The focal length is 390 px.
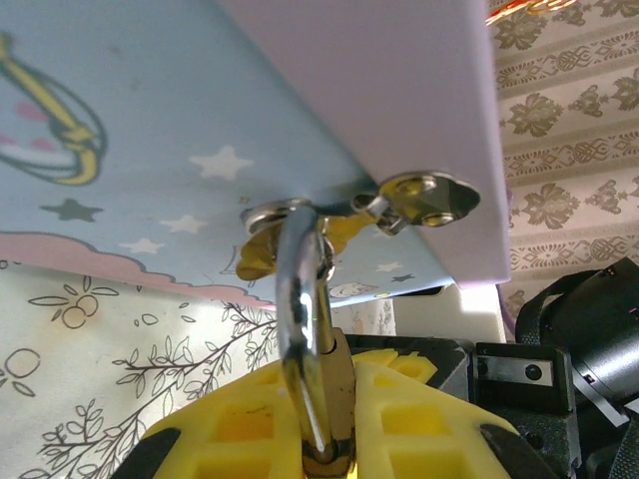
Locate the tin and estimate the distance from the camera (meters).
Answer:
[151,131], 0.049 meters

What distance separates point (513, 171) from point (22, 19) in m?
0.65

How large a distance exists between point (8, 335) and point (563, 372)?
0.17 meters

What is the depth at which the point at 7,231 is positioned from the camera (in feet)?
0.22

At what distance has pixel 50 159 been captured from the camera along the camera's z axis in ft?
0.17

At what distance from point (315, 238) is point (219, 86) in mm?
29

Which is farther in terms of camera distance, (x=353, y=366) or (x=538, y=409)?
(x=538, y=409)

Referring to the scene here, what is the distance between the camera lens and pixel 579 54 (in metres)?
0.57

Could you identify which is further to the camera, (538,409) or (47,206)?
(538,409)

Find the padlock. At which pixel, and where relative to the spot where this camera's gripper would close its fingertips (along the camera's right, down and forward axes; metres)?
(298, 289), offset (-0.006, -0.027, -0.033)

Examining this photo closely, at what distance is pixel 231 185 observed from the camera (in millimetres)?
61

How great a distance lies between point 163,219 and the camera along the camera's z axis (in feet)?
0.23

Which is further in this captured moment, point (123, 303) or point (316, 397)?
point (123, 303)

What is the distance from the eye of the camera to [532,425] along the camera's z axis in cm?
14.3

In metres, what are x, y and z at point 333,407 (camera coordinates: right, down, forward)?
(0.002, 0.034, 0.078)

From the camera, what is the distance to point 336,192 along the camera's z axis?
0.07m

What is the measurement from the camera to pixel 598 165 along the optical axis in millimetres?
546

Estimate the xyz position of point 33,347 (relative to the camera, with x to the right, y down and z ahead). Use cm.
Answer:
(-5.9, 2.2, 7.8)

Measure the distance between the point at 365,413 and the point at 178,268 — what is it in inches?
2.12
